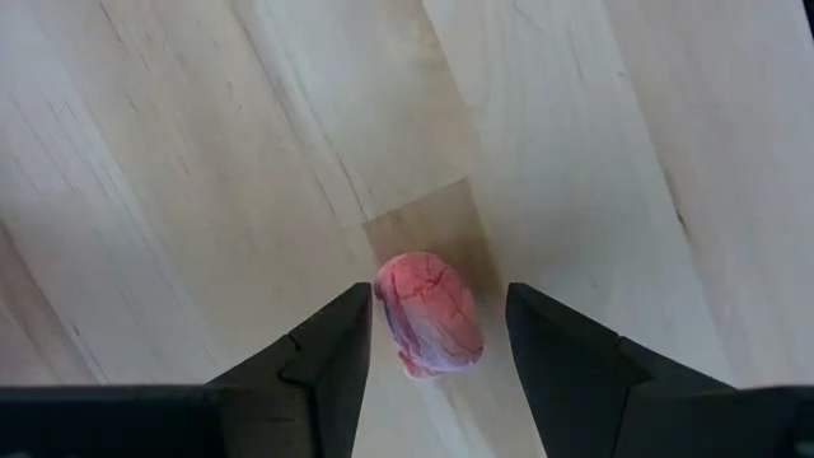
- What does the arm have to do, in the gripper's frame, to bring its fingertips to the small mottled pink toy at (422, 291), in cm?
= 0.7 left, 1.0 up, 1.2 back
